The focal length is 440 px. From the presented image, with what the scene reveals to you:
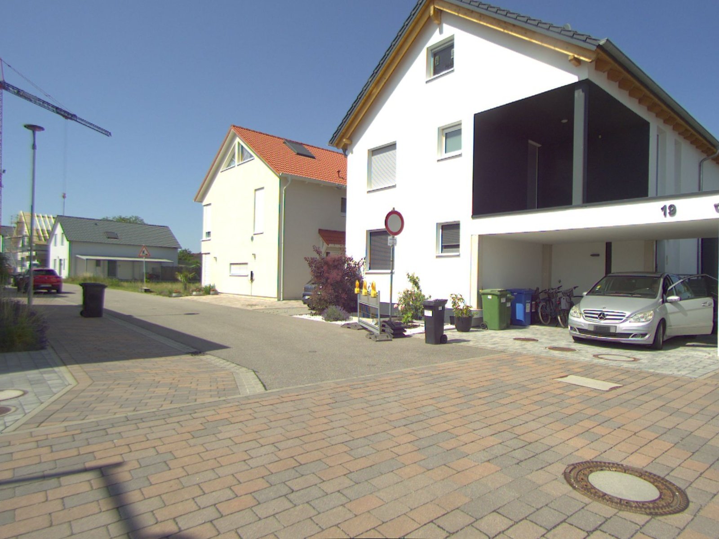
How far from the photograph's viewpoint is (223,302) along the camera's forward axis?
739 inches

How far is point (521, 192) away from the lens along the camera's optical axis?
14225 millimetres

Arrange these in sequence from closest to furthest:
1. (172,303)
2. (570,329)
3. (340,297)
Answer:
1. (570,329)
2. (340,297)
3. (172,303)

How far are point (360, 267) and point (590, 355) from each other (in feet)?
32.1

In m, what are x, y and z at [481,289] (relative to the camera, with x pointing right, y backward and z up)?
(3.38, -12.14, -0.54)

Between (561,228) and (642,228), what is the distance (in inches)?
75.4

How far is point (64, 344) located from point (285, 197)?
45.7 ft

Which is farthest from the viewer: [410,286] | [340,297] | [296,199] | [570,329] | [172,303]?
[296,199]

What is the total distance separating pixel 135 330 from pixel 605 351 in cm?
1038

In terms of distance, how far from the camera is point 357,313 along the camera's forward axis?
1387cm

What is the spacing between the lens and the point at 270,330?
1094 centimetres

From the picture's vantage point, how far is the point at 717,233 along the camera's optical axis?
8.10m

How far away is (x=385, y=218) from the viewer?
1072 centimetres

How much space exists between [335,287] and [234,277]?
1081 cm

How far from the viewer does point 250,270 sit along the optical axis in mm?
23015

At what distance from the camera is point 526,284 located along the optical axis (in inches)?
561

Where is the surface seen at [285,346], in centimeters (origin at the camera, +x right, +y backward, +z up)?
(-145, -872, -145)

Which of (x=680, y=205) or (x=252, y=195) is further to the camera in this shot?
(x=252, y=195)

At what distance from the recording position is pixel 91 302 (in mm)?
14447

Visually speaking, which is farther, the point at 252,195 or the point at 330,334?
the point at 252,195

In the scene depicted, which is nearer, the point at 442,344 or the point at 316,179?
the point at 442,344

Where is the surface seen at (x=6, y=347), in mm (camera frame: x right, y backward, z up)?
(-6114, -7928, -1313)

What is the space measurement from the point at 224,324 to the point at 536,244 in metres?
10.4
